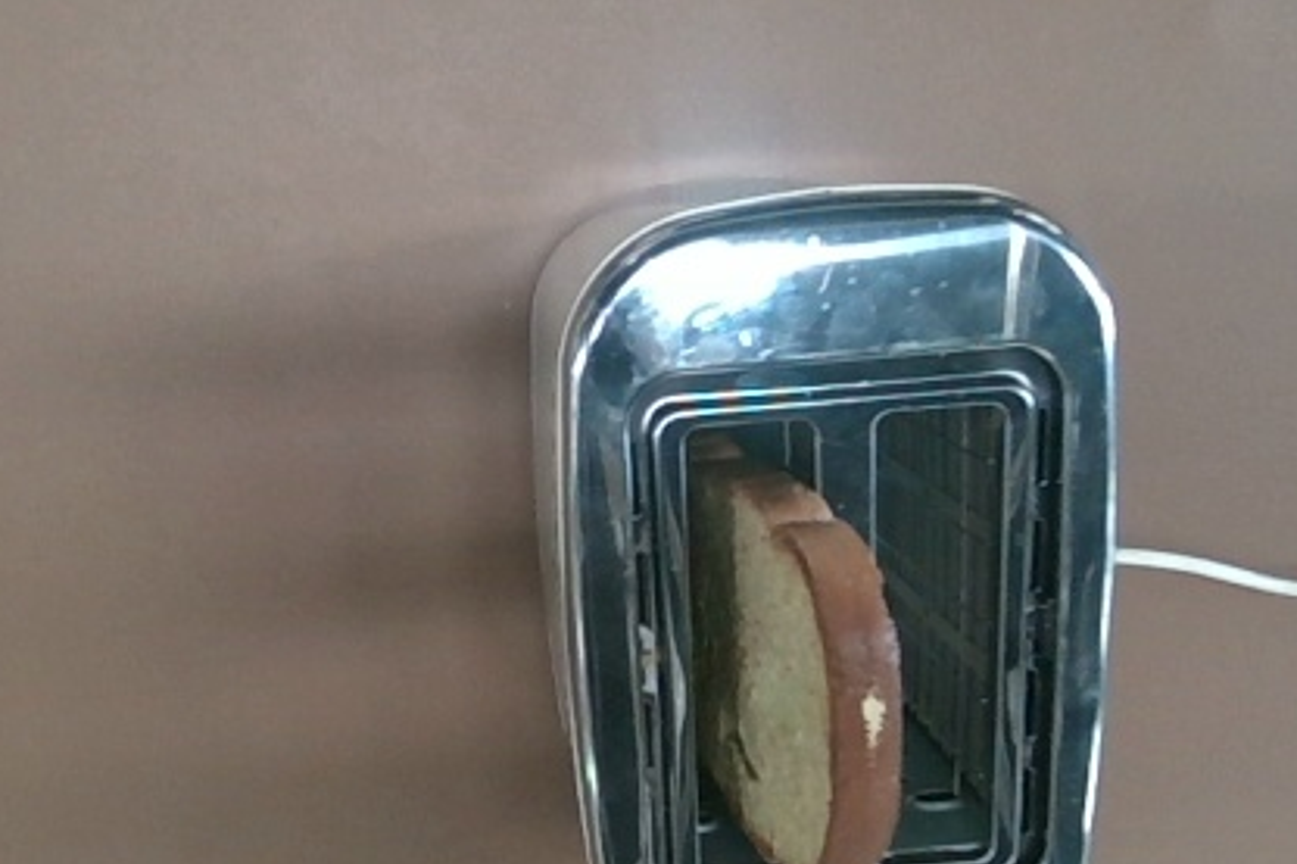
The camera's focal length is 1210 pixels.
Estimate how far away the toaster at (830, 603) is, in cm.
34.3
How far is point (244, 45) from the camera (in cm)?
46.9
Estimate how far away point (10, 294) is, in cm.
49.2
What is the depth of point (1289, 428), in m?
0.512
